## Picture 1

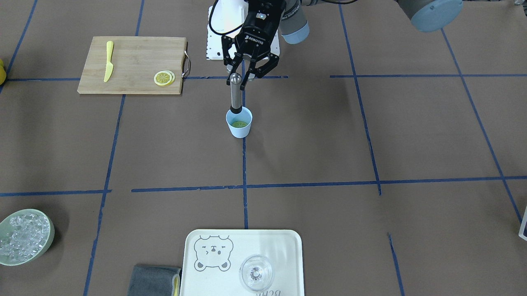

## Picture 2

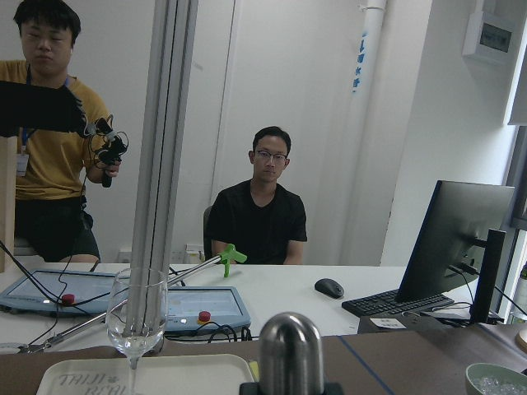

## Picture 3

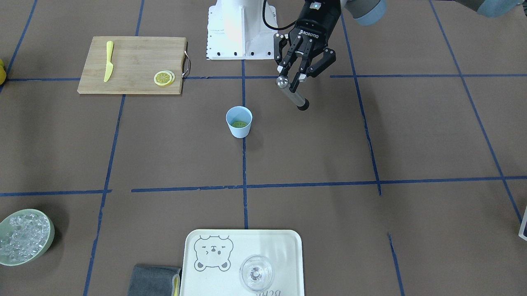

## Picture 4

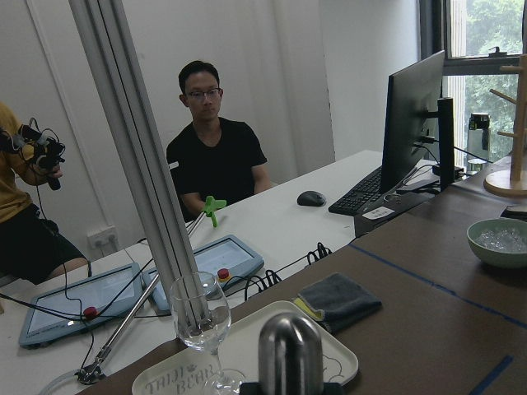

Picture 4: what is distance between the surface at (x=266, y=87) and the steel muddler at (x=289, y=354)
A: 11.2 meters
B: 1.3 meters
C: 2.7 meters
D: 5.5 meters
C

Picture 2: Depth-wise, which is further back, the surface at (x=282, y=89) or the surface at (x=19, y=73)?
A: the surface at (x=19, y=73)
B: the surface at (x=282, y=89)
B

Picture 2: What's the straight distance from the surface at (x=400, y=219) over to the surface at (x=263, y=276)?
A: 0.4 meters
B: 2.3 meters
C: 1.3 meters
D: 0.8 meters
C

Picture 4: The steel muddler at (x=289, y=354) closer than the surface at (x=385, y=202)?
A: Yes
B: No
A

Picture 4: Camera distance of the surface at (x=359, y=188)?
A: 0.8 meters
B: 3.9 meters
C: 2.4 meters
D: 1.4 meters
D

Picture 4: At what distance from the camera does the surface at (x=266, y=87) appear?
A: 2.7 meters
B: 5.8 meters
A

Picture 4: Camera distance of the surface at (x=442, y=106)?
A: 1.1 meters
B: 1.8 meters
A

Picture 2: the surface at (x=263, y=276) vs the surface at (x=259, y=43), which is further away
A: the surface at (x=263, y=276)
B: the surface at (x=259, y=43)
B

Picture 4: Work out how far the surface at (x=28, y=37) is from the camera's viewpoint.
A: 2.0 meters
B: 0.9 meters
A

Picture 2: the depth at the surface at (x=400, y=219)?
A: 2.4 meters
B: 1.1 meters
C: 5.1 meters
A

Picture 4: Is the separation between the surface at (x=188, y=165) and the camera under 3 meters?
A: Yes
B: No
A

